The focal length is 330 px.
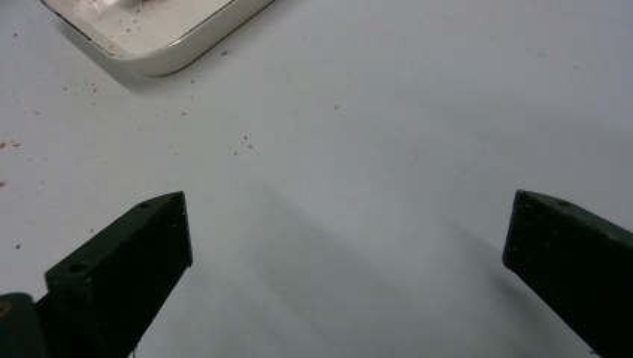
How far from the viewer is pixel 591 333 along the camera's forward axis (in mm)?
64

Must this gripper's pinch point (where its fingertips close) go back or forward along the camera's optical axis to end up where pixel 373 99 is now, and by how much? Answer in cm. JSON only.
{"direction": "forward", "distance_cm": 3.7}

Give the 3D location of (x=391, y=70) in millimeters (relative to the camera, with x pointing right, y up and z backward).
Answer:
(37, 52, -157)

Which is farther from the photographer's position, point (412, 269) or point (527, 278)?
point (412, 269)

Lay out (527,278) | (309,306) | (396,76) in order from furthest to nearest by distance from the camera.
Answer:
(396,76), (309,306), (527,278)

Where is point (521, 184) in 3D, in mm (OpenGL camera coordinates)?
(75, -2, -118)

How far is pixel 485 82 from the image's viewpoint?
0.144m

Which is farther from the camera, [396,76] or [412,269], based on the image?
[396,76]

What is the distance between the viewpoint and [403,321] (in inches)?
3.97

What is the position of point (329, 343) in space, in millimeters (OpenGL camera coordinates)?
(4, -52, -101)

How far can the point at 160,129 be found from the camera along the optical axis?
161 mm

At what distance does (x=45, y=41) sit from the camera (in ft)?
0.729

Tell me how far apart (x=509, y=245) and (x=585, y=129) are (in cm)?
7.8

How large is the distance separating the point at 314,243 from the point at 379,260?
24 millimetres

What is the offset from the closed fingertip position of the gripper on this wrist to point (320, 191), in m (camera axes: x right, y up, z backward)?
(-0.007, 0.001, -0.017)

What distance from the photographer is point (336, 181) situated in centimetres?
13.0

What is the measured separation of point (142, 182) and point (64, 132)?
0.067 metres

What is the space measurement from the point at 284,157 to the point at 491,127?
87 millimetres

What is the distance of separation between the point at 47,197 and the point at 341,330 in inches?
5.76

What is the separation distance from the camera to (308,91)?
6.23 inches

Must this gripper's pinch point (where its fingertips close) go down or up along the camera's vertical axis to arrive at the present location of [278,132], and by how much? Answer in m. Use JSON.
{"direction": "up", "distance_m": 0.028}

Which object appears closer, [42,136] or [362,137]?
[362,137]

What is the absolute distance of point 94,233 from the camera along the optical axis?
0.133 m

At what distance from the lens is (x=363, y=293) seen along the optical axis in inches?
4.21

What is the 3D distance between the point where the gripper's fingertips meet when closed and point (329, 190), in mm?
17

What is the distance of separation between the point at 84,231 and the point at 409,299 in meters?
0.133

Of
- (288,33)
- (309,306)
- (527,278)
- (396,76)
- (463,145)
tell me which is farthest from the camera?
(288,33)
